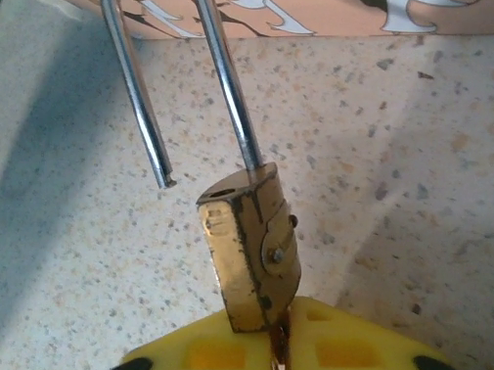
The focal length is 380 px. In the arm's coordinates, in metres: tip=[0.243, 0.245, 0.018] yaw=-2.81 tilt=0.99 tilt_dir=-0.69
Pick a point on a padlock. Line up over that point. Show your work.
Padlock: pixel (249, 245)
Going straight down, the gripper lands at: (303, 316)
Offset right in the picture ≈ 0.014 m (measured in the arm's xy plane; from this camera angle, the point appears left of the landing spot)
Offset up in the picture ≈ 0.013 m
Picture right, in the arm's axes = (cos(yaw), sin(yaw)) = (cos(-2.81), sin(-2.81)) = (-0.946, -0.326)
Picture up, in the arm's axes = (-sin(yaw), cos(yaw)) = (0.326, -0.946)
Move = offset right × picture right + offset up × picture up = 0.014 × (-0.946, -0.326) + 0.013 × (0.326, -0.946) = (-0.009, -0.017) m
New position = tip + move = (0.243, 0.245) + (-0.009, -0.017) = (0.234, 0.228) m
Length of the move = √((-0.009)² + (-0.017)²) = 0.019 m
Lined up to begin with (within 0.02 m)? 0.019 < 0.02, so yes
